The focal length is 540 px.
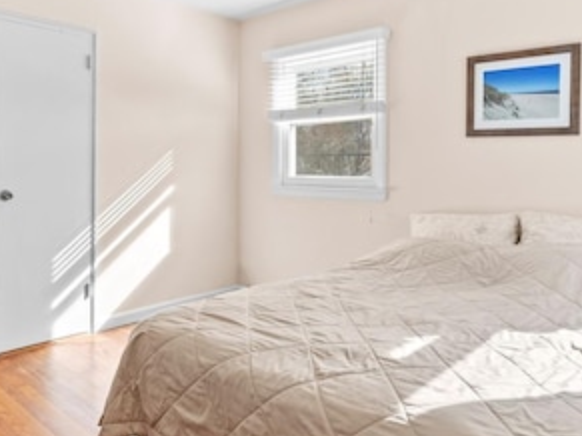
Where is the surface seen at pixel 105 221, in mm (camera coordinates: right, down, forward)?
(-1317, 11, 3673)

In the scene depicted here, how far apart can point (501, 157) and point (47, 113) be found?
279cm

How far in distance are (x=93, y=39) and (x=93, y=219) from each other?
1.23m

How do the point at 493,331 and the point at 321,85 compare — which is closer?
the point at 493,331

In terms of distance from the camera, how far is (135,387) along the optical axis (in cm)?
193

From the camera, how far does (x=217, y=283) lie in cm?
456

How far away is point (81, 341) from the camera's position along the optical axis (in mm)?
3519

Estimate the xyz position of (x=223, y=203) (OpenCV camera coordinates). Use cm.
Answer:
(-60, -14, 454)

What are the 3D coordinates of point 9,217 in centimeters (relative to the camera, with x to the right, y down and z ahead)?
(-173, -1, 315)

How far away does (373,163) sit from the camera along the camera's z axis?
374cm

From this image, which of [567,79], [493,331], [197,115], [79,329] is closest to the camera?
[493,331]

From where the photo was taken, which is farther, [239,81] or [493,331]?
[239,81]

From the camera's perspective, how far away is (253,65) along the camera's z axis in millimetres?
4429

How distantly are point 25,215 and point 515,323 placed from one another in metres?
2.76

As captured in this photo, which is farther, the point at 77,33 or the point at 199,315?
the point at 77,33

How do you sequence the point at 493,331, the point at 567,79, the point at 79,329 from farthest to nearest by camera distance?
1. the point at 79,329
2. the point at 567,79
3. the point at 493,331

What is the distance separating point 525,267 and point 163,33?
295 centimetres

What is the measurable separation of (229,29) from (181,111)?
0.91m

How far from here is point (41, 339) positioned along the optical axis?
3.37m

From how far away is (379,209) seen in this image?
147 inches

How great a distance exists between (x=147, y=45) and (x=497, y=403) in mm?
3374

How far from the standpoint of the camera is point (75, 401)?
268cm

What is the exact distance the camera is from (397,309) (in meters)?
2.20
